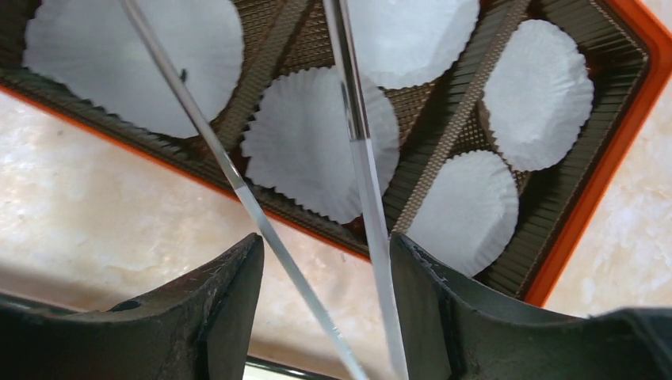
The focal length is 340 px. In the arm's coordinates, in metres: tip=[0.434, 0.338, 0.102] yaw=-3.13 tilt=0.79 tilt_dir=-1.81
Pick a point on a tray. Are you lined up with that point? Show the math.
Tray: pixel (621, 37)
Spot straight below the gripper: (314, 225)
Gap right in the picture ≈ 0.196 m
Gap up in the picture ≈ 0.112 m
Picture right, in the arm's axes = (cos(yaw), sin(yaw)) = (cos(-3.13), sin(-3.13)) = (-1.000, -0.012)
Picture up, in the arm's axes = (-sin(yaw), cos(yaw)) = (0.012, -1.000)
Move = gap right × picture right + gap up × picture up = 0.196 × (-1.000, -0.012) + 0.112 × (0.012, -1.000) = (-0.195, -0.114) m
Goal = tip + move = (0.434, 0.338) + (-0.195, -0.114) = (0.239, 0.224) m
Distance to move = √((-0.195)² + (-0.114)²) = 0.226 m
Lined up (within 0.02 m)? 0.226 ≥ 0.02, so no
